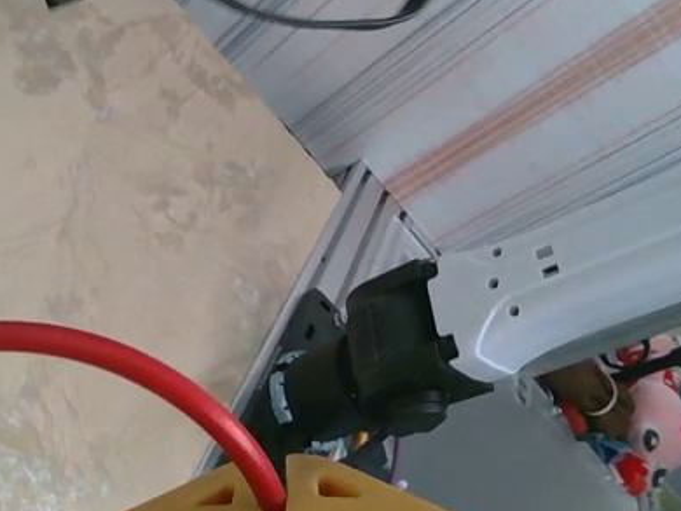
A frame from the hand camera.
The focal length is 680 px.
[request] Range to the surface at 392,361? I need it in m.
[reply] 0.384 metres.
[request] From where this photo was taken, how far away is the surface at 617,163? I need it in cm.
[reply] 66.1 centimetres.
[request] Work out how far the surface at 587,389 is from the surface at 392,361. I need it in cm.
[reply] 50.0 centimetres.
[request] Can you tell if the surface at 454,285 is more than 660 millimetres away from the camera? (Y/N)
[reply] N.
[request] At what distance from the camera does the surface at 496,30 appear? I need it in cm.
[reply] 61.7 centimetres.
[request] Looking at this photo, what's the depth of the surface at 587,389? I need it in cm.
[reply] 80.7 centimetres.
